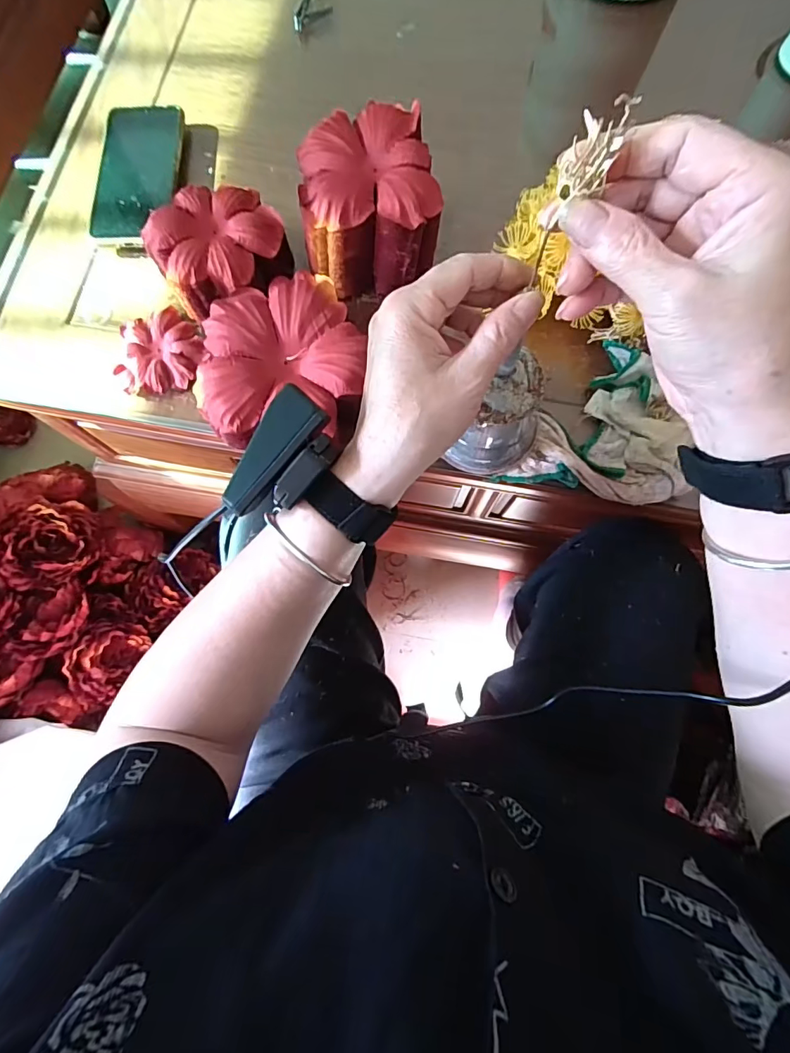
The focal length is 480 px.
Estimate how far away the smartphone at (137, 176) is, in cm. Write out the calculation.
Edges: (150, 106), (126, 244)
Real size parallel to the image plane ~ 13.1 cm
Apparent size = sqrt((150 - 126)**2 + (244 - 106)**2) = 140 px
Distance = focal length * real size / apparent size = 480 * 13.1 / 140 = 44.9 cm
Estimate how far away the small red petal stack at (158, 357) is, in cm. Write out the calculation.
Edges: (114, 367), (197, 367)
Real size parallel to the image plane ~ 7.2 cm
Apparent size = 197 - 114 = 83 px
Distance = focal length * real size / apparent size = 480 * 7.2 / 83 = 41.6 cm
